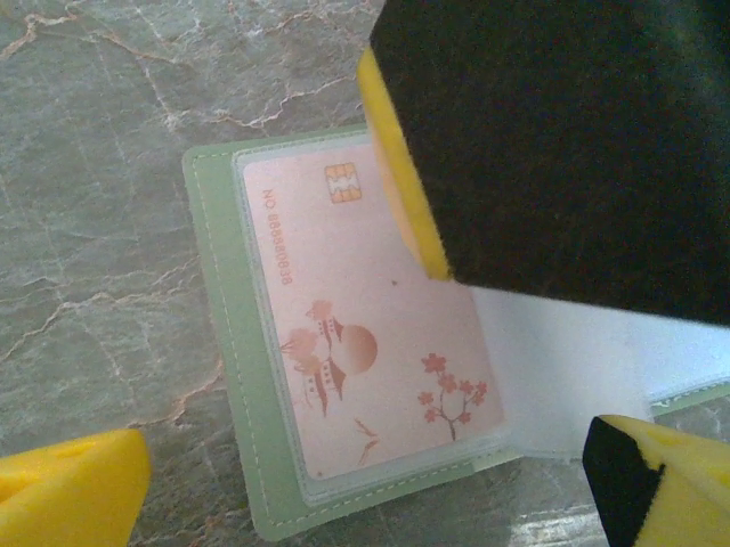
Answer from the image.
How far is pixel (173, 496) from where the picture was taken in m? Number only. Answer: 0.115
If you stretched a string from pixel (577, 52) straight to pixel (300, 290), how long would it be in m? Number only. Answer: 0.091
Quick one: depth of pixel (577, 52) in m? Number only. Answer: 0.042
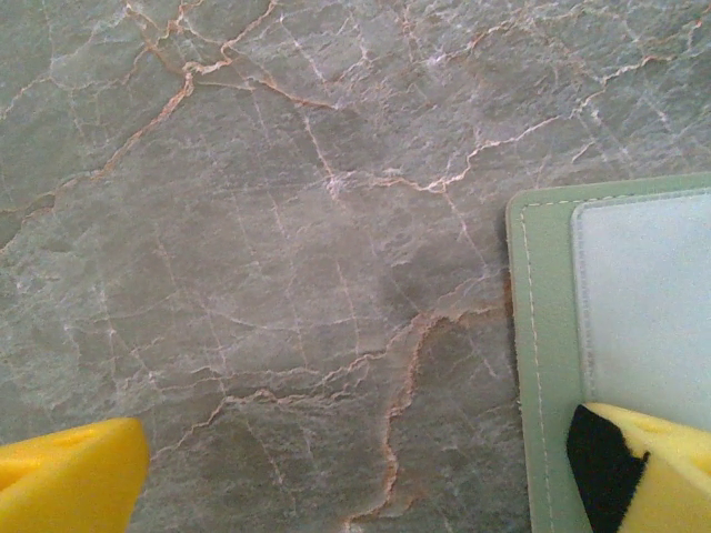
How far is pixel (328, 435) from where the picture was taken in m? Number only. Answer: 0.107
If you stretched a string from pixel (531, 200) straight to pixel (620, 62), how long would it be in m? Number only. Answer: 0.038
Quick one: depth of pixel (109, 200) in m? Number only. Answer: 0.123
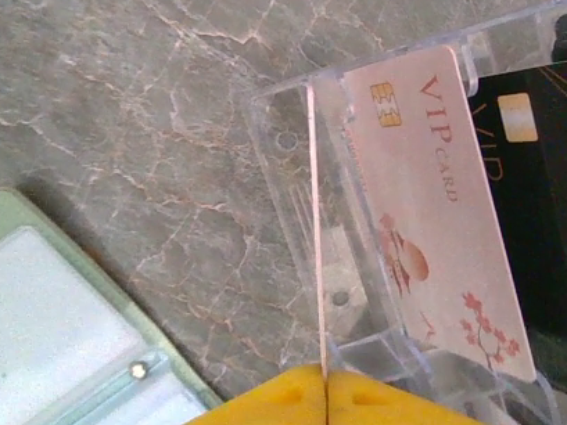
How far is pixel (316, 56) from where the picture was taken in m? Number only. Answer: 0.180
If you stretched a string from pixel (185, 378) straight to pixel (304, 51), how long would it be in m? Number only. Answer: 0.126
Quick one: depth of pixel (176, 176) in m? Number only. Answer: 0.192
